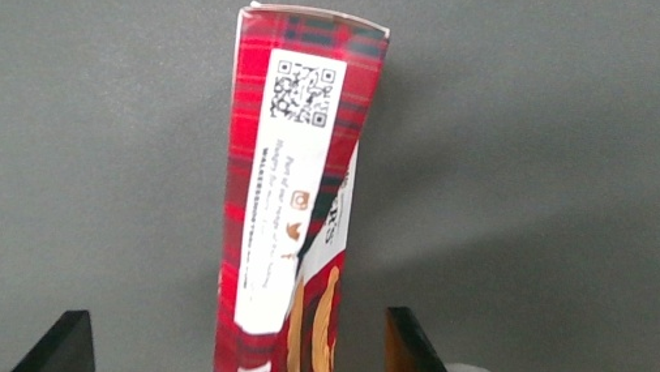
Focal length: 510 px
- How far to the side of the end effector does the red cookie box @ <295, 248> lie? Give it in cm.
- 1.8 centimeters right
